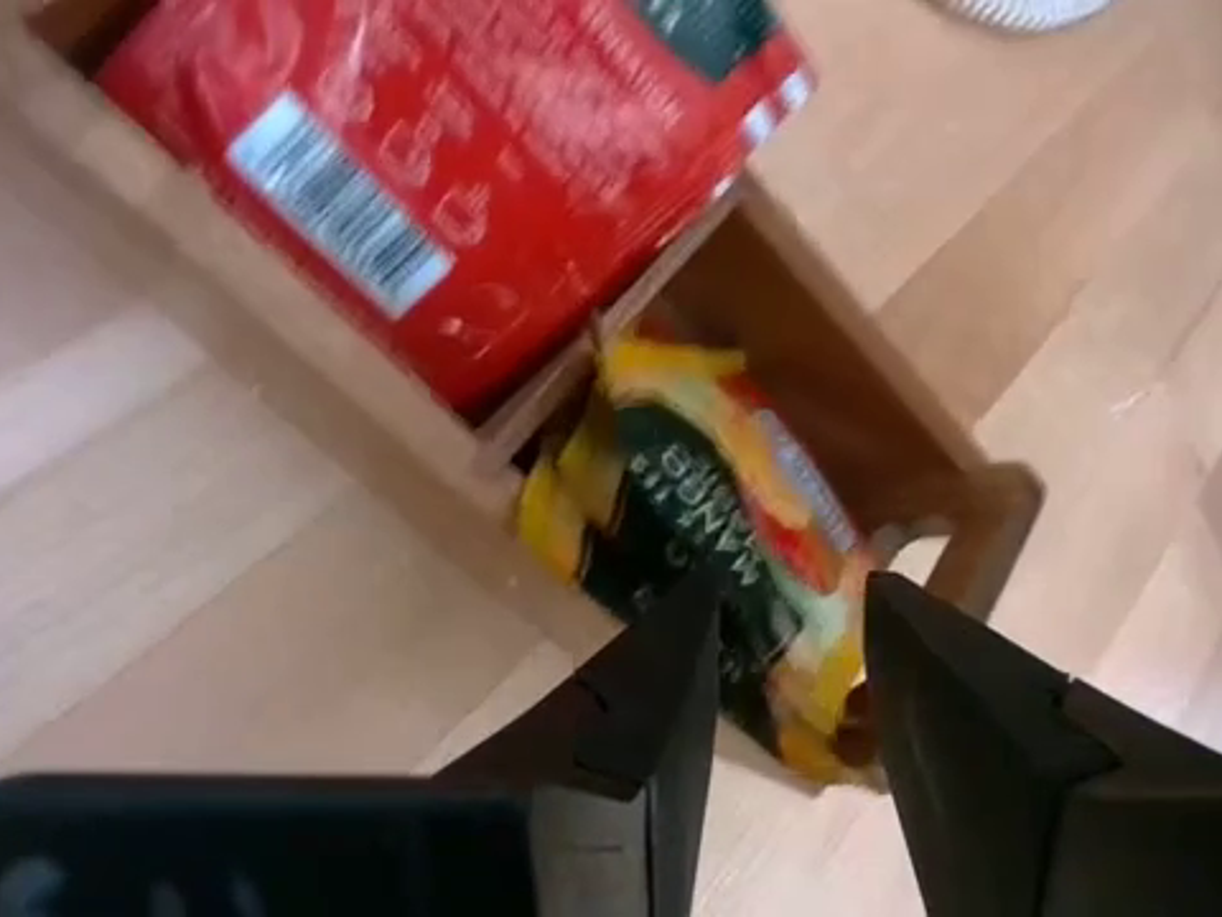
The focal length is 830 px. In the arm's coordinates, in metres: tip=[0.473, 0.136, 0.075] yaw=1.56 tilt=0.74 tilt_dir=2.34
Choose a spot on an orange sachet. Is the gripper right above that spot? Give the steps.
Orange sachet: pixel (709, 510)
Going straight down, the gripper lands at: (556, 602)
Error right in the image ≈ 0.002 m
Error up in the image ≈ 0.015 m
Image right, in the arm's axes = (cos(yaw), sin(yaw)) = (cos(1.56), sin(1.56)) = (0.011, 1.000)
Image up, in the arm's axes = (-sin(yaw), cos(yaw)) = (-1.000, 0.011)
Move = error right · image right + error up · image up = 0.002 · (0.011, 1.000) + 0.015 · (-1.000, 0.011) = (-0.015, 0.002) m
New position = tip + move = (0.473, 0.136) + (-0.015, 0.002) = (0.458, 0.138) m
Distance to move = √((-0.015)² + 0.002²) = 0.015 m
Lined up (within 0.02 m)? 0.015 < 0.02, so yes
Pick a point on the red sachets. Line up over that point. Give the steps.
Red sachets: pixel (467, 154)
Going straight down, the gripper lands at: (556, 602)
Error right in the image ≈ -0.037 m
Error up in the image ≈ 0.066 m
Image right, in the arm's axes = (cos(yaw), sin(yaw)) = (cos(1.56), sin(1.56)) = (0.011, 1.000)
Image up, in the arm's axes = (-sin(yaw), cos(yaw)) = (-1.000, 0.011)
Move = error right · image right + error up · image up = -0.037 · (0.011, 1.000) + 0.066 · (-1.000, 0.011) = (-0.066, -0.036) m
New position = tip + move = (0.473, 0.136) + (-0.066, -0.036) = (0.407, 0.100) m
Distance to move = √((-0.066)² + (-0.036)²) = 0.075 m
Lined up already (within 0.02 m)? 0.075 ≥ 0.02, so no
